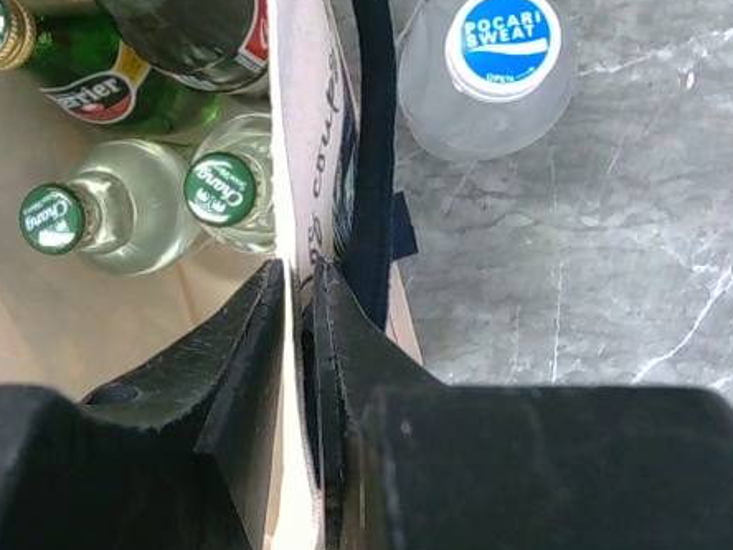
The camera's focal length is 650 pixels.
**Follow the gripper's pointing line: does it get within 2 cm of the red-capped cola bottle near (184, 0)?
A. Yes B. No**
B

**Ignoring left-right and up-down, how far ahead of the fingers along the tool axis is the Pocari Sweat bottle near (489, 71)?
A. 6 cm B. 12 cm C. 3 cm**
A

**How far forward is the red-capped cola bottle near (184, 0), measured from the fingertips along where the gripper points?
A. 5 cm B. 21 cm C. 10 cm D. 41 cm**
C

**After a 20 cm push forward along its pointing axis, is the end effector still shy of the smaller green bottle near (88, 71)?
A. Yes B. No**
B

**how far r the fingers from the navy strap near (367, 258)
A. 8 cm B. 4 cm**
B

**For alignment with the smaller green bottle near (88, 71), is a left correction of the hand required?
A. Yes B. No**
A

**Is the gripper's aim off the Pocari Sweat bottle near (489, 71) by no more than 3 cm?
A. No B. Yes**
A

